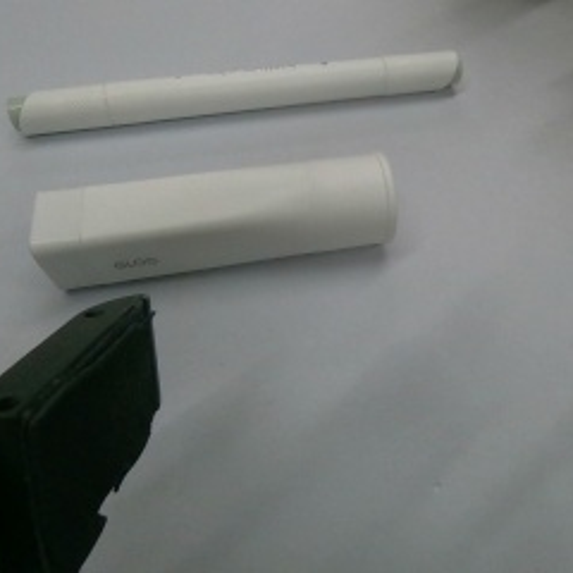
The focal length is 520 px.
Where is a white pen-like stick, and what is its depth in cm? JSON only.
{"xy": [187, 96], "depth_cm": 16.2}
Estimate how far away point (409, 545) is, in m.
0.11
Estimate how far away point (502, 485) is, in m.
0.11
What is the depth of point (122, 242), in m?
0.12
